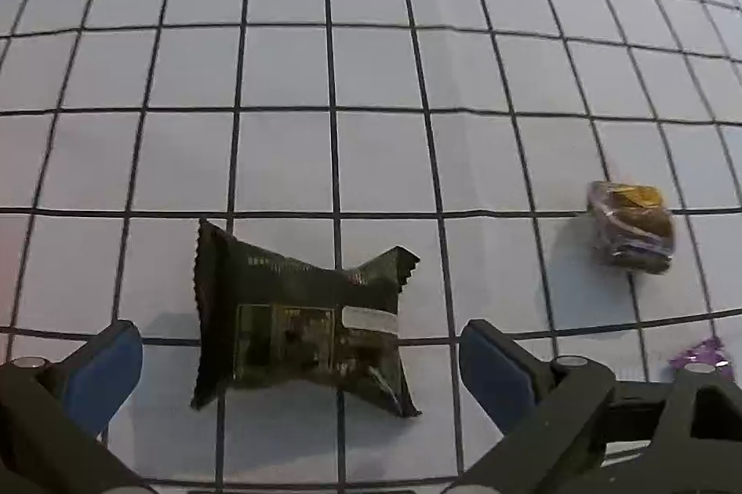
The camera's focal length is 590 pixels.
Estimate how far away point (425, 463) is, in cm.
16.8
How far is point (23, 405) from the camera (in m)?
0.080
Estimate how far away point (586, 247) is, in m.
0.204
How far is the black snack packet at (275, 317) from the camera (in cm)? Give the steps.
Actual size ≈ 5.7 cm
Endpoints: (199, 314), (396, 323)
Size in pixels = √((396 - 199)² + (323 - 314)²) = 197 px
Distance = focal length × actual size / size in pixels = 590 × 5.7 / 197 = 17.1 cm
